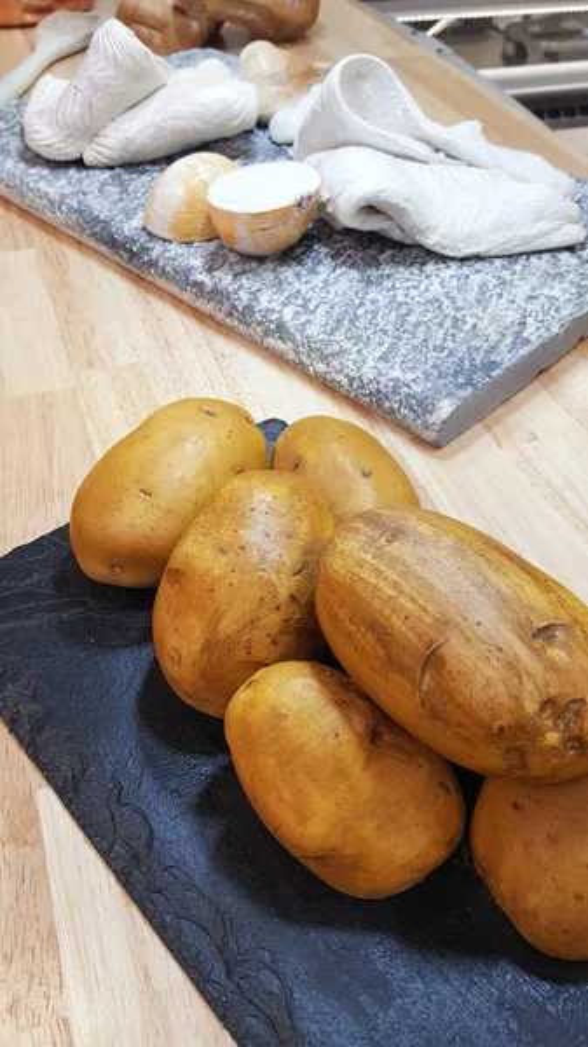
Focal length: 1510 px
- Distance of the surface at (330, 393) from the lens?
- The camera is 0.737 metres from the surface at (330, 393).
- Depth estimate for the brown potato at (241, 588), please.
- About 0.508 metres from the camera.
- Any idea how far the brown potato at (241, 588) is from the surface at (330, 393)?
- About 0.247 metres apart.
